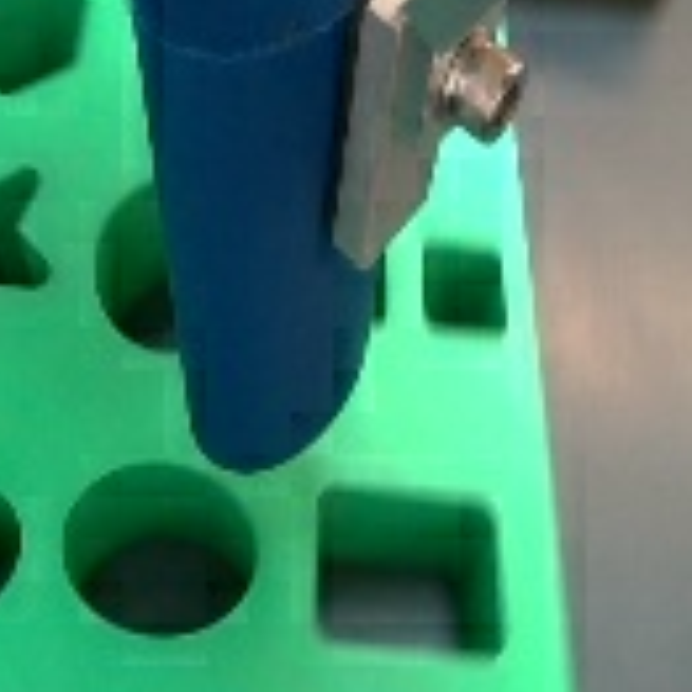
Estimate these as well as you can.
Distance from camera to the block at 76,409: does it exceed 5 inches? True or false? True.
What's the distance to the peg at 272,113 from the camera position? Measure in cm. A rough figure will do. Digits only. 12
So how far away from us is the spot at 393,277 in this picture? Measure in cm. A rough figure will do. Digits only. 28
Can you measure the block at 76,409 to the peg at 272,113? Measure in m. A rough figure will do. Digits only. 0.15
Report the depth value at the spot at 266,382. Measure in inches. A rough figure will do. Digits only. 7
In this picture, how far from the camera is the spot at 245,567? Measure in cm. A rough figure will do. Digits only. 26
